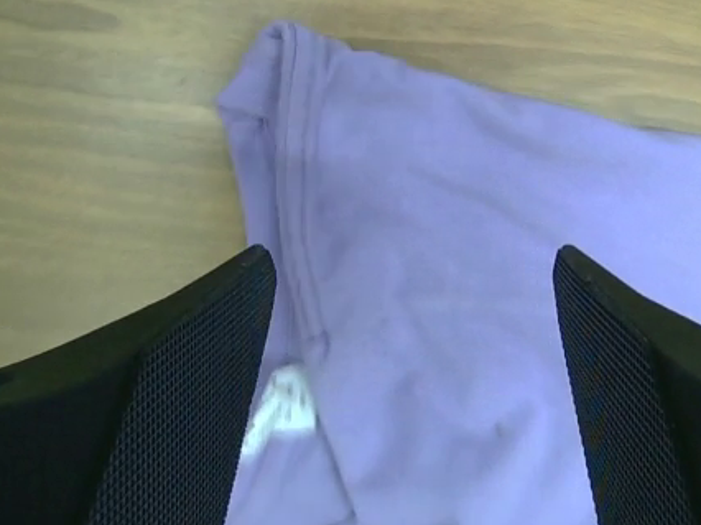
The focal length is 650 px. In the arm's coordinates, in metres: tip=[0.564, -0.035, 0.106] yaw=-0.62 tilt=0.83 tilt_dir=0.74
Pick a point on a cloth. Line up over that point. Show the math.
Cloth: at (412, 196)
Where the gripper would land: (372, 218)
Gap right in the picture ≈ 0.013 m
Gap up in the picture ≈ 0.007 m
Picture right, in the arm's axes = (cos(yaw), sin(yaw)) = (cos(-0.62), sin(-0.62)) = (0.814, -0.581)
Picture up, in the arm's axes = (-sin(yaw), cos(yaw)) = (0.581, 0.814)
Move = gap right × picture right + gap up × picture up = 0.013 × (0.814, -0.581) + 0.007 × (0.581, 0.814) = (0.015, -0.002) m
New position = tip + move = (0.564, -0.035) + (0.015, -0.002) = (0.579, -0.037) m
Distance to move = √(0.015² + (-0.002)²) = 0.015 m
Already lined up (within 0.02 m)? 0.015 < 0.02, so yes
